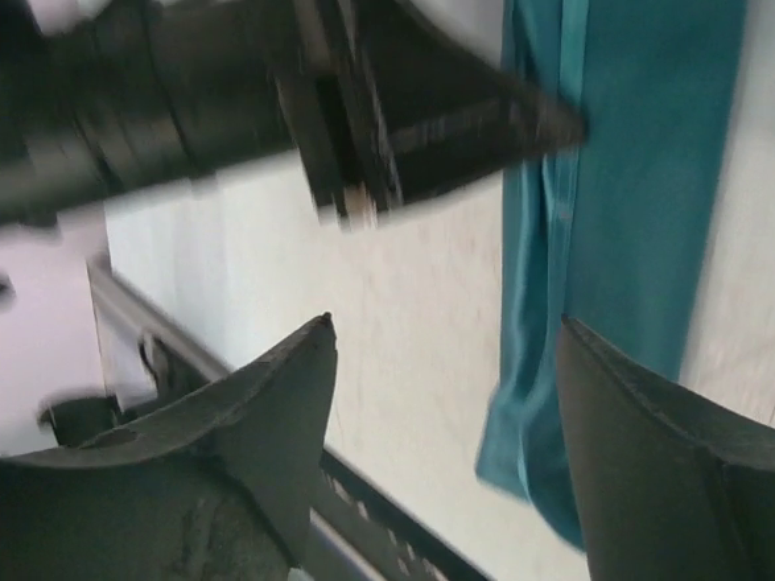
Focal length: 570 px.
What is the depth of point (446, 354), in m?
0.312
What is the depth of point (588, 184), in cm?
22.2
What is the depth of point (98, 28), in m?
0.160
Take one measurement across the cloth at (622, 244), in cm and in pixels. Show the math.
Physical size ≈ 8.5 cm
Endpoints: (503, 237), (704, 249)
Apparent size = √((704 - 503)² + (249 - 237)²) = 201 px
